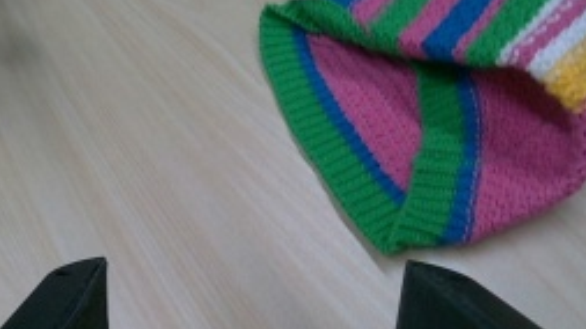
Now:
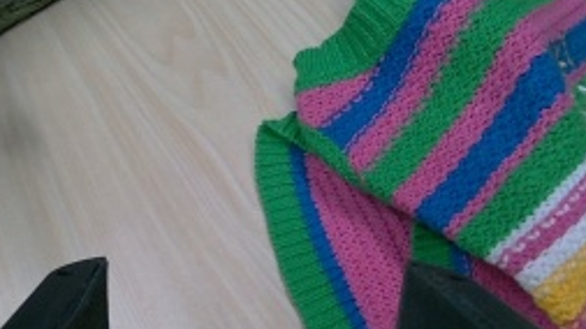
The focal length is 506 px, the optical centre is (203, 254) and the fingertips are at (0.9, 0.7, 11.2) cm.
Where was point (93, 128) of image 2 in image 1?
[96, 38]
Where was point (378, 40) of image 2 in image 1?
out of view
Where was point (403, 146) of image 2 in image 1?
out of view
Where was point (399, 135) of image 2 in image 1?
out of view
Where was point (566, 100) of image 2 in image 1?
out of view
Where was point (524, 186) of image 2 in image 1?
out of view
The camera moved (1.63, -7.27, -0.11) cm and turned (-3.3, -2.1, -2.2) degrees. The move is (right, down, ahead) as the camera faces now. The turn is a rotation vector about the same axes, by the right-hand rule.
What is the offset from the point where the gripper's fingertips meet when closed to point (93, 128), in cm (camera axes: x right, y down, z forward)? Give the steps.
In image 1: (96, 38)
Lens distortion: small
Corrected for the turn = (96, 38) rotated by (3.3, 2.1, 2.2) degrees = (122, 1)
Disparity in y = 1 - 128 = -127 px
Pixels from centre = 1 - 254 = -253 px
Depth = (focal length · move down - pixels from centre · move ahead) / disparity = (506 · (-7.27) - (-253) · (-0.11)) / (-127) = (-3678.62 - 27.83) / (-127) = -3706.45 / (-127) = 29.2 cm
Right of the camera = (x - centre x) · depth / focal length = (93 - 203) · 29.2 / 506 = -6.3 cm
Down from the camera = (y - centre y) · depth / focal length = (128 - 254) · 29.2 / 506 = -7.3 cm
Offset = (right, down, depth) - fingertips = (-6.3, -7.3, 29.2) - (0.9, 0.7, 11.2) = (-7.2, -8.0, 18.0) cm
Is that point where the fingertips would close? no
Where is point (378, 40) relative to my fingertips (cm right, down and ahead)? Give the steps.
In image 1: out of view, so can't triangulate
Depth ≈ 20.9 cm
Right of the camera = (x - centre x) · depth / focal length = (378 - 203) · 20.9 / 506 = 7.2 cm
Down from the camera = (y - centre y) · depth / focal length = (40 - 254) · 20.9 / 506 = -8.8 cm
Offset = (right, down, depth) - fingertips = (7.2, -8.8, 20.9) - (0.9, 0.7, 11.2) = (6.3, -9.5, 9.7) cm
Is that point where the fingertips would close? no
